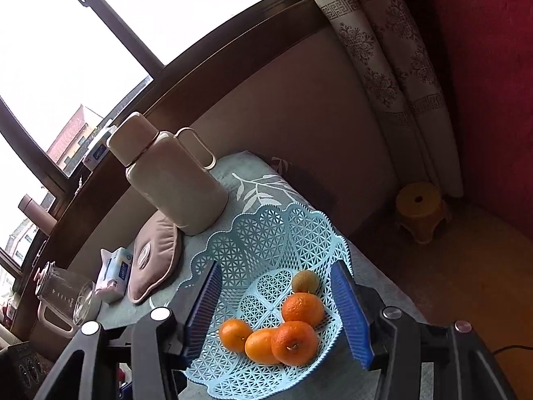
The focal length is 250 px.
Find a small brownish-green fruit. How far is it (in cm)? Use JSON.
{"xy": [305, 281], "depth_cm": 23.7}
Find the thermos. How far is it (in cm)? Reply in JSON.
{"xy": [173, 181], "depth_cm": 40.4}
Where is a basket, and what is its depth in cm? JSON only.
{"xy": [261, 238], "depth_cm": 30.8}
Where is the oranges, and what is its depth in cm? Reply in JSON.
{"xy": [294, 342], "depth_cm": 17.1}
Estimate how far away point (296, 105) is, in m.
0.722
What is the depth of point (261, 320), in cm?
25.5
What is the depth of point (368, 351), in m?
0.066
